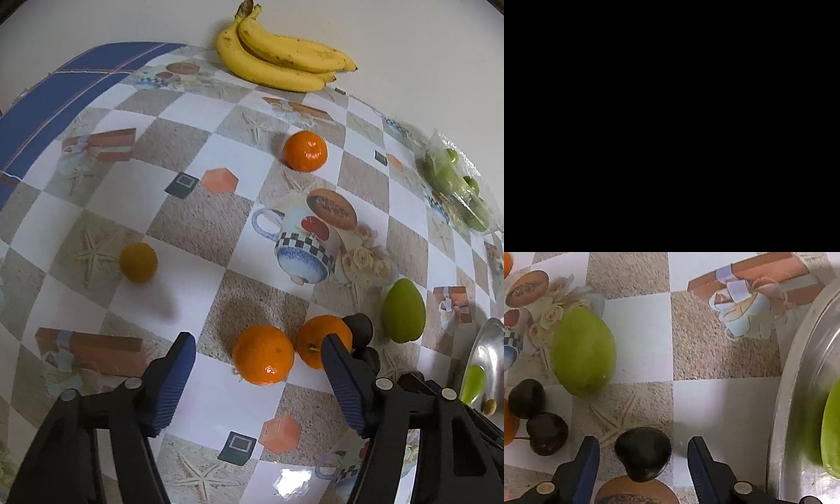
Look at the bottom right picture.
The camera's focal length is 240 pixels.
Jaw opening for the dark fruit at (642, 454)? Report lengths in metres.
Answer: 0.028 metres
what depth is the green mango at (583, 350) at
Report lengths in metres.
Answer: 0.123 metres
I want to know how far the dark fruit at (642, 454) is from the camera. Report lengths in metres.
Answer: 0.115 metres
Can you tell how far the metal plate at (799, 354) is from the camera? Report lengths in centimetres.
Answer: 9.5 centimetres
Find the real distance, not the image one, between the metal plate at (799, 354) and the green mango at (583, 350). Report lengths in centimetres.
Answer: 10.8 centimetres
